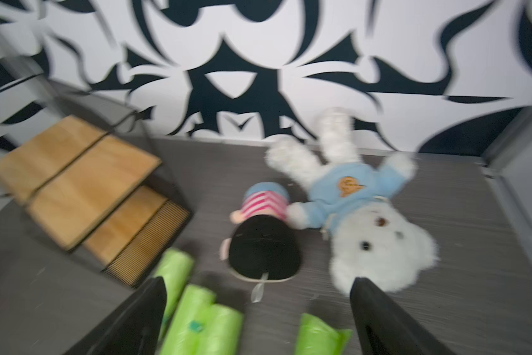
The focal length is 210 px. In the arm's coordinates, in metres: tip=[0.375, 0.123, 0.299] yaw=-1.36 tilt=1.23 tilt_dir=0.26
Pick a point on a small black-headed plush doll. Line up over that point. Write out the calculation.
Small black-headed plush doll: pixel (261, 253)
Where the gripper would land: (291, 353)
Error right in the picture ≈ -0.030 m
Error up in the picture ≈ 0.094 m
Picture right, in the arm's axes = (cos(yaw), sin(yaw)) = (cos(-1.36), sin(-1.36)) = (0.209, -0.978)
Picture up, in the arm's axes = (-sin(yaw), cos(yaw)) = (0.978, 0.209)
Move = error right × picture right + error up × picture up = -0.030 × (0.209, -0.978) + 0.094 × (0.978, 0.209) = (0.086, 0.049) m
Goal = tip + move = (0.375, 0.123) + (0.086, 0.049) = (0.461, 0.172) m
Length of the move = √(0.086² + 0.049²) = 0.099 m
Lined up before the move (within 0.02 m)? 0.099 ≥ 0.02, so no
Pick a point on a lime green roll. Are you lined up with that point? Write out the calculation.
Lime green roll: pixel (219, 341)
Where the gripper would land: (291, 353)
Error right in the picture ≈ -0.093 m
Error up in the picture ≈ 0.009 m
Picture right, in the arm's axes = (cos(yaw), sin(yaw)) = (cos(-1.36), sin(-1.36)) = (0.209, -0.978)
Picture up, in the arm's axes = (-sin(yaw), cos(yaw)) = (0.978, 0.209)
Move = error right × picture right + error up × picture up = -0.093 × (0.209, -0.978) + 0.009 × (0.978, 0.209) = (-0.011, 0.093) m
Goal = tip + move = (0.375, 0.123) + (-0.011, 0.093) = (0.364, 0.216) m
Length of the move = √((-0.011)² + 0.093²) = 0.094 m
Lined up (within 0.02 m)? 0.094 ≥ 0.02, so no
